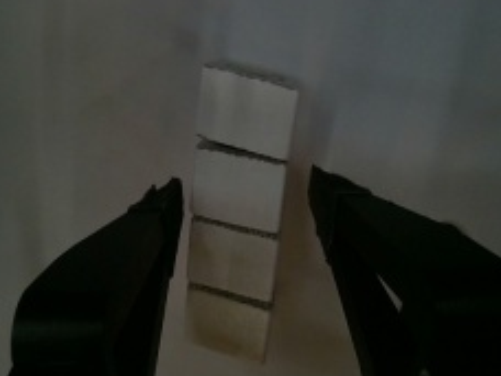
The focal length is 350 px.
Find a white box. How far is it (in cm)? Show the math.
Location: (255, 113)
Endpoints: (200, 97), (293, 122)
Size in the image = sqrt((293 - 200)**2 + (122 - 97)**2) = 96 px
Real size ~ 3.7 cm
Distance from the camera = focal length * real size / size in the image = 350 * 3.7 / 96 = 13.5 cm
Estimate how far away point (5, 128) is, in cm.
18.9
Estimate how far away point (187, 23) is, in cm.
16.0
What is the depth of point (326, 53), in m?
0.15
